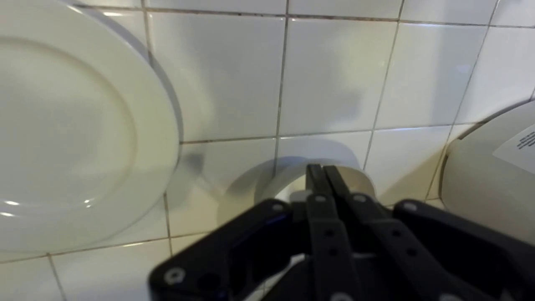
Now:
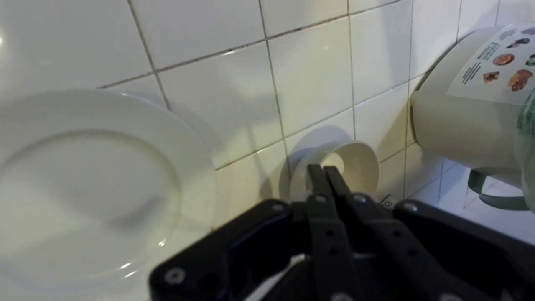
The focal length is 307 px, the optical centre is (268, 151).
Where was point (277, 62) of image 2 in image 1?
[293, 47]
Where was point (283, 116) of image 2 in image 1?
[283, 111]
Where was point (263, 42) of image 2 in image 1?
[282, 19]
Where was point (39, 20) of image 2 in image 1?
out of view
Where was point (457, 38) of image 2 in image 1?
[531, 97]
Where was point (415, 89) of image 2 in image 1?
[458, 137]
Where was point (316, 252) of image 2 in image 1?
on the gripper
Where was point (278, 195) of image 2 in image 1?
[254, 197]
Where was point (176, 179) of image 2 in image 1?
[135, 135]
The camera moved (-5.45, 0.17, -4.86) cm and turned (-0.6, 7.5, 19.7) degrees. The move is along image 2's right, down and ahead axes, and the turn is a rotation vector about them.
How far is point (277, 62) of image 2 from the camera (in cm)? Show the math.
Match in image 1: (293, 47)
Lens distortion: small
With the camera's turn undone = (293, 47) rotated by (0.6, -7.5, -19.7) degrees = (216, 47)
Shift in x = 216 − 277 = -61 px
Pixels from centre = 216 − 268 = -52 px
Depth = (focal length × move right − pixels from centre × move ahead) ÷ shift = (307 × (-5.45) − (-52) × (-4.86)) ÷ (-61) = (-1673.15 − 252.72) ÷ (-61) = -1925.87 ÷ (-61) = 31.6 cm
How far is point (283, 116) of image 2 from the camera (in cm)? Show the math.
Match in image 1: (283, 111)
Lens distortion: small
With the camera's turn undone = (283, 111) rotated by (0.6, -7.5, -19.7) degrees = (228, 112)
Shift in x = 228 − 283 = -55 px
Pixels from centre = 228 − 268 = -40 px
Depth = (focal length × move right − pixels from centre × move ahead) ÷ shift = (307 × (-5.45) − (-40) × (-4.86)) ÷ (-55) = (-1673.15 − 194.4) ÷ (-55) = -1867.55 ÷ (-55) = 34.0 cm
